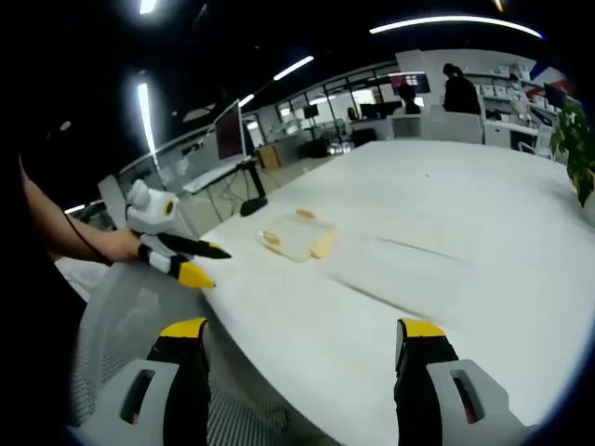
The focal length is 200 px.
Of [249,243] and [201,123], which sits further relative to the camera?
[201,123]

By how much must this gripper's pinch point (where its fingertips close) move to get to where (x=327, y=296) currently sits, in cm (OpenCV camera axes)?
(2.5, 3.6, 12.5)

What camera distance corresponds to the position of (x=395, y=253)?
279 millimetres

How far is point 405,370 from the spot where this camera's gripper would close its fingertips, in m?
0.078

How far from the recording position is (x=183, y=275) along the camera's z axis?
22.4 centimetres

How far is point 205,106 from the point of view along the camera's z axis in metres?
3.949

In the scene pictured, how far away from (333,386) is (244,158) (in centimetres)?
73.0

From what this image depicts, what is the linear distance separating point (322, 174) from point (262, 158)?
14.865 ft

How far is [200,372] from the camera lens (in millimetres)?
60

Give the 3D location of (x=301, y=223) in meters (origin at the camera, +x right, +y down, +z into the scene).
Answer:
(0.002, -0.012, 0.454)

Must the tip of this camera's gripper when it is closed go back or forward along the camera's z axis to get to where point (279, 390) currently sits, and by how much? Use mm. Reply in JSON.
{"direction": "forward", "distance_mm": 26}

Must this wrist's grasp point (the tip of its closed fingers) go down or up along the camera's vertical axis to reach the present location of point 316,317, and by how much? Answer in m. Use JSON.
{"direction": "down", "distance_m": 0.056}

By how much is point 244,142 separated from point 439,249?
2.287 ft

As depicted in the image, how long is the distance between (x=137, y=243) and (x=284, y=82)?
5703 mm

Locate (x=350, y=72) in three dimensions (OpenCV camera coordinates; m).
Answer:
(1.290, -4.029, 3.746)

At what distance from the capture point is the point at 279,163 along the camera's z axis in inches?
188.97

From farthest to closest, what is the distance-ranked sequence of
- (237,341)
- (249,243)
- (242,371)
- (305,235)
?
(249,243), (305,235), (237,341), (242,371)

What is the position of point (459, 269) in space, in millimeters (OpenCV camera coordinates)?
(218, 56, 201)

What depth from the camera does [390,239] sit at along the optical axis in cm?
30.9

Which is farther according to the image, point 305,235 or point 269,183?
point 269,183

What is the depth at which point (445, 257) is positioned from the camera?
230mm

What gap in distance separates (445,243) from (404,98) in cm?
217.5

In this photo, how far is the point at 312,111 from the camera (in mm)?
4315

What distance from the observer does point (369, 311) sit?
0.212 m

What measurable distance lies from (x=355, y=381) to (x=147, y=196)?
0.361 meters

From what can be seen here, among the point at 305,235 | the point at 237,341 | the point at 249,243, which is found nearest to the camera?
the point at 237,341

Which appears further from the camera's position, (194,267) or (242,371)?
(194,267)
